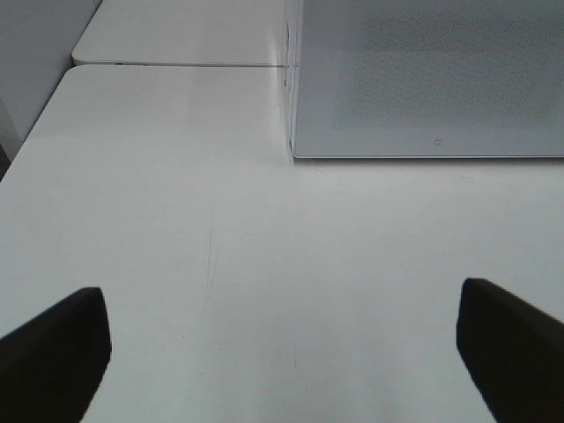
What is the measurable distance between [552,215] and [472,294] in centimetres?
46.0

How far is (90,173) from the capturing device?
528mm

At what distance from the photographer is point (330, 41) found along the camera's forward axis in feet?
1.39

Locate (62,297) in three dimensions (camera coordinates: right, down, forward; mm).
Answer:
(-207, 100, 416)

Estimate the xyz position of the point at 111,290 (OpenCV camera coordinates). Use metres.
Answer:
(-0.163, 0.094, 0.422)

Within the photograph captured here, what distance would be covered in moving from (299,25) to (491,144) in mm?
281

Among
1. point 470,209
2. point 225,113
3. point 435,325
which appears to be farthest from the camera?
point 225,113

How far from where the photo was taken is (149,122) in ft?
1.95

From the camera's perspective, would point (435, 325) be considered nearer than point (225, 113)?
Yes

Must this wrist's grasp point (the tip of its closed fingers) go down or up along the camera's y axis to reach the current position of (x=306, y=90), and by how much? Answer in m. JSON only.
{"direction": "up", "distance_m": 0.139}

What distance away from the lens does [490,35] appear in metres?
0.43

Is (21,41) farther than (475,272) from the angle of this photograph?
Yes

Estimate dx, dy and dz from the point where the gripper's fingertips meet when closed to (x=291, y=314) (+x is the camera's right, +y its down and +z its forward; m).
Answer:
(0.010, 0.082, 0.286)

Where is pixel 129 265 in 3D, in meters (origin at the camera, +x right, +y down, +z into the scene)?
(-0.153, 0.074, 0.441)

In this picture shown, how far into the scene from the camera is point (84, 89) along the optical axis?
644mm

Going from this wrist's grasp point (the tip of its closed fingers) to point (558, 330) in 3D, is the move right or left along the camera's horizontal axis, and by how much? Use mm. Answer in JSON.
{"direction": "right", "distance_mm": 57}

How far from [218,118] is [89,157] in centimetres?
17.3

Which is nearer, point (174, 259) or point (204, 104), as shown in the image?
point (174, 259)

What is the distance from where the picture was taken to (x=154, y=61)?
2.293 ft

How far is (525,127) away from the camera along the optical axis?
0.51 m

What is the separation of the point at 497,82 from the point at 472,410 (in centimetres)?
32.1

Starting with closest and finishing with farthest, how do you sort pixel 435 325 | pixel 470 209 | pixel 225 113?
pixel 435 325 → pixel 470 209 → pixel 225 113

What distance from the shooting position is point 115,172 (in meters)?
0.53

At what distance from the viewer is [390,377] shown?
0.37 m

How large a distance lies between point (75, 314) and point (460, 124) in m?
0.49

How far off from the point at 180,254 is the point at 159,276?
0.03 meters

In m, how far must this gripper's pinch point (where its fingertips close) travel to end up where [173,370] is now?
0.29
